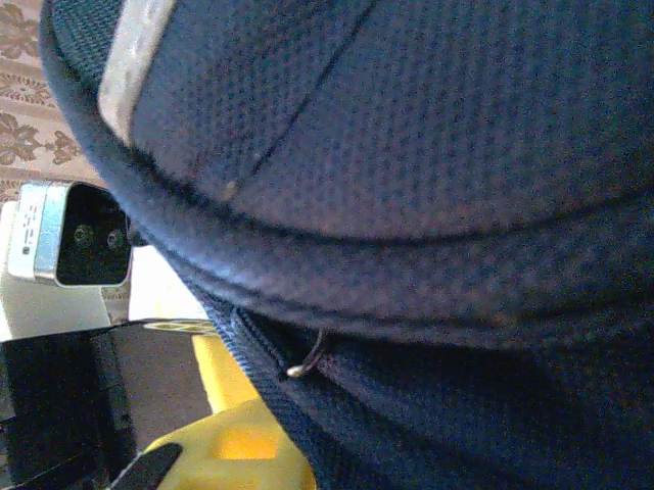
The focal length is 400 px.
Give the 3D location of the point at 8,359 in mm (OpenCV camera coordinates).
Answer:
(-102, 37, 126)

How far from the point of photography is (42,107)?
554mm

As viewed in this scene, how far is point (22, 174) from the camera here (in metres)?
0.55

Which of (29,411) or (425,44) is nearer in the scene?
(425,44)

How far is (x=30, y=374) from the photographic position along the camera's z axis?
0.13 m

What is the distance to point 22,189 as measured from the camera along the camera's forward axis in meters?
0.15

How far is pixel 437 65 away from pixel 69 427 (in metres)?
0.16

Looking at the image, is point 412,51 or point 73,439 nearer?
point 412,51

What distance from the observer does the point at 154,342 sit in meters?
0.14

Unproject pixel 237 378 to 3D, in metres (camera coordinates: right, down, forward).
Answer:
(-0.032, 0.047, 0.139)

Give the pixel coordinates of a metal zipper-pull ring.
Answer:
[296,372]

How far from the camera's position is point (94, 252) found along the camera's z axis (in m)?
0.17

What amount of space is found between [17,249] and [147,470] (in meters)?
0.14

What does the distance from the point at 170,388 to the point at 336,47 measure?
12.2 centimetres

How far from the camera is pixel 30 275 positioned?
0.494 feet

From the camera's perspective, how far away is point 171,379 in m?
0.14

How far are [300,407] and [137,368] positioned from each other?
3.26 inches

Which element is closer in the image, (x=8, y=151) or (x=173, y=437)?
(x=173, y=437)
